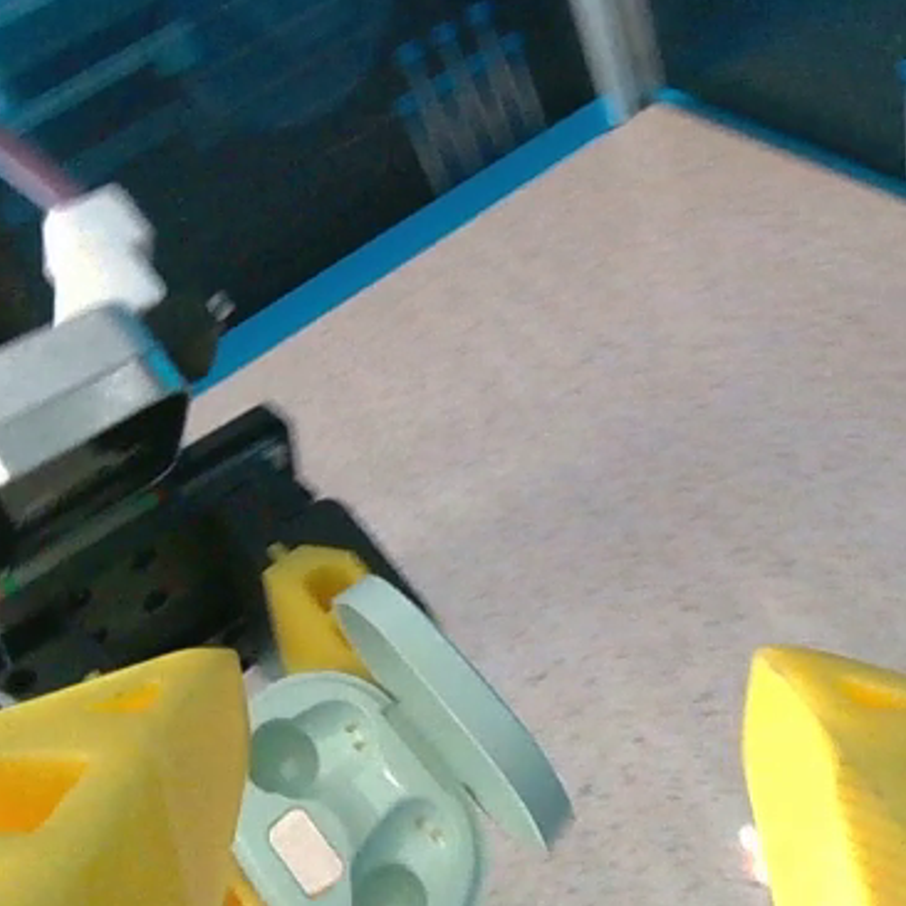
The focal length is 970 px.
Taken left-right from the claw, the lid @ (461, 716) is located 0.5 centimeters left.
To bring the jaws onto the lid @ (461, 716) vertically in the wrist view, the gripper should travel 5.7 centimeters down.
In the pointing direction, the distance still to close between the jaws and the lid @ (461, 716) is 5.0 centimeters.
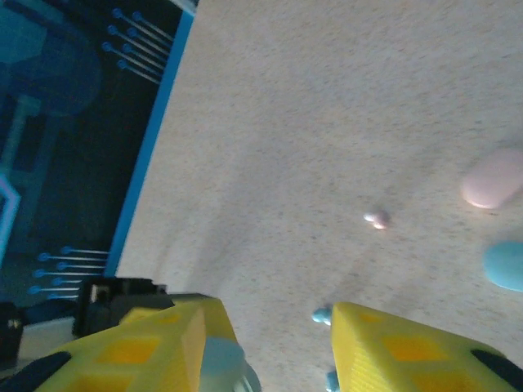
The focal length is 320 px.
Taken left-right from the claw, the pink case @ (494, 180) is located 20.6 centimeters right.
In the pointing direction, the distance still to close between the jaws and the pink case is 19.6 centimeters.
